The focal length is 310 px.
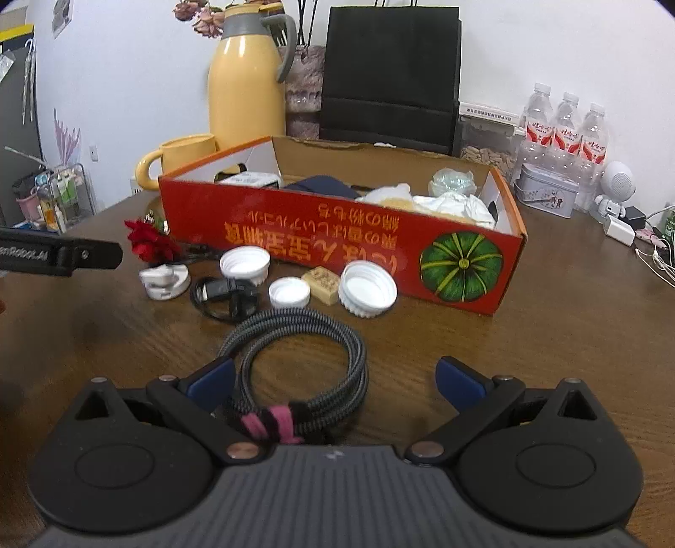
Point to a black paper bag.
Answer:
[390,75]

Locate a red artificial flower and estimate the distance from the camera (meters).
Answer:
(150,243), 0.243 meters

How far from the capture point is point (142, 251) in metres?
0.245

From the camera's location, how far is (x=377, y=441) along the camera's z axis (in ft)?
0.475

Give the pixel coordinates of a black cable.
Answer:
[223, 298]

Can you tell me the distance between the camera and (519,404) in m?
0.076

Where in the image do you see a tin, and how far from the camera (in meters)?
(546, 194), 0.429 meters

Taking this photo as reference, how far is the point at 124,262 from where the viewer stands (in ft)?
0.893

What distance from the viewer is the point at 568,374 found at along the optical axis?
0.173 meters

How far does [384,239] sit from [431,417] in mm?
123

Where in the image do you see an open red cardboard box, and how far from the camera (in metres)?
(337,248), 0.238 metres

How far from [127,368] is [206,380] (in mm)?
115

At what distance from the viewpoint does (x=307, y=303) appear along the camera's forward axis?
0.228 meters

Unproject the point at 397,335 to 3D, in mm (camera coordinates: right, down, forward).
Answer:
(40, 36, 207)

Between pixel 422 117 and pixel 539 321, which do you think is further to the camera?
pixel 422 117

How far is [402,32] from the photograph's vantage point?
41.2 centimetres

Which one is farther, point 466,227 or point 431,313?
point 431,313

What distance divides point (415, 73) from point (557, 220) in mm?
345

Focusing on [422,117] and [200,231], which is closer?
[200,231]

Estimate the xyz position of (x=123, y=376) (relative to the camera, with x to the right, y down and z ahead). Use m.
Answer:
(-0.138, 0.061, 0.164)

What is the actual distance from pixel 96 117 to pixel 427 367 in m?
1.676

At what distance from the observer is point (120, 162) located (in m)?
1.084

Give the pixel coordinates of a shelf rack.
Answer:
(63, 198)
